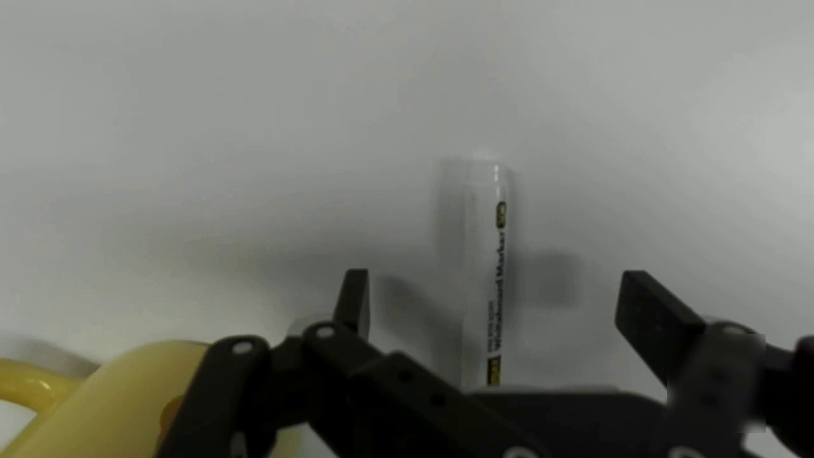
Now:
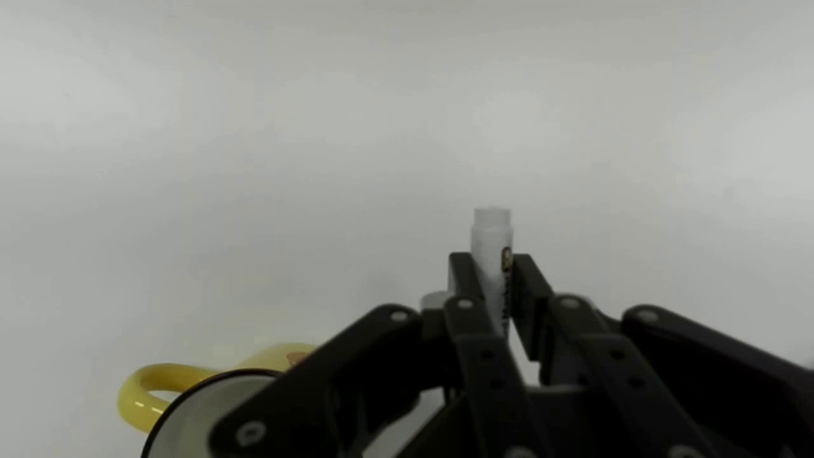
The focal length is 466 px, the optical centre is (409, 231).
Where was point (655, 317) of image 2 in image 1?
on the gripper
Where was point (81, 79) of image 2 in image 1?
out of view
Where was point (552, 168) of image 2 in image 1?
[692, 167]
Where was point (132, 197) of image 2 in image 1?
out of view
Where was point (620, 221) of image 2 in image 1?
[763, 275]
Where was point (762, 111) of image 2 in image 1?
out of view
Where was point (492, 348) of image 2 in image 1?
on the gripper
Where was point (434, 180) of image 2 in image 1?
[492, 138]
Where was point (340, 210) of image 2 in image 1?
[319, 150]
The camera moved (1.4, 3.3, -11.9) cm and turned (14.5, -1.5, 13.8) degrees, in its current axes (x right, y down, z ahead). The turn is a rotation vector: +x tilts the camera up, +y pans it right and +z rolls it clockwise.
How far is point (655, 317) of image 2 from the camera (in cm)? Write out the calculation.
In image 1: it moves with the camera, so can't triangulate
Depth by eye: about 11.9 cm
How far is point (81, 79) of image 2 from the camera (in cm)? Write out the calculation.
In image 1: out of view, so can't triangulate
Depth by eye: about 27.9 cm
